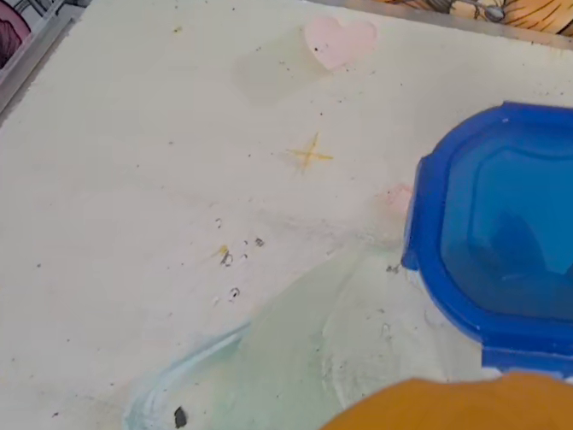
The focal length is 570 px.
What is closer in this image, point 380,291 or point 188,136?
point 380,291

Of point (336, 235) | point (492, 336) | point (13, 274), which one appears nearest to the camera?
point (492, 336)

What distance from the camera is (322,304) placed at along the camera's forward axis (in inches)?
13.01

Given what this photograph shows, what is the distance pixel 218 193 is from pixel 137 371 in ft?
0.34

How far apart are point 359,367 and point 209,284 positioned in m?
0.10

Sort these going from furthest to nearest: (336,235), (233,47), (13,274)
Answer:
1. (233,47)
2. (13,274)
3. (336,235)

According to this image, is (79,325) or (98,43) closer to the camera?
(79,325)

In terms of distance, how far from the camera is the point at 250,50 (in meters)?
0.44

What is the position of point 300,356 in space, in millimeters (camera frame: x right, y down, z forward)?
(10, 71, 320)

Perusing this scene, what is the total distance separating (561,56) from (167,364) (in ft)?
1.00

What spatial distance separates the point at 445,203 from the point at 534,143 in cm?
3.7

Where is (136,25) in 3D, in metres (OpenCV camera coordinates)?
(-0.098, -0.127, 0.472)

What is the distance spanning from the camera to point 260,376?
1.052 feet

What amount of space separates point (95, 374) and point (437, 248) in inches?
9.23

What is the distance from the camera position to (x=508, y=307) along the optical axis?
6.12 inches

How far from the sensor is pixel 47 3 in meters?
0.53

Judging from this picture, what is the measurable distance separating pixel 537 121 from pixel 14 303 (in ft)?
1.01

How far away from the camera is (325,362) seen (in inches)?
12.38

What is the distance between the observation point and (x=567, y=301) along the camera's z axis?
15.0 cm

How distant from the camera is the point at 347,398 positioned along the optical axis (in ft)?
0.99

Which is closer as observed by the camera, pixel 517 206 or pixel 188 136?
pixel 517 206

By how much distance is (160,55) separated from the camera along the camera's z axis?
45.4 cm

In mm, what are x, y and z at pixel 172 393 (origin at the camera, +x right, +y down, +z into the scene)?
(-53, 86, 329)
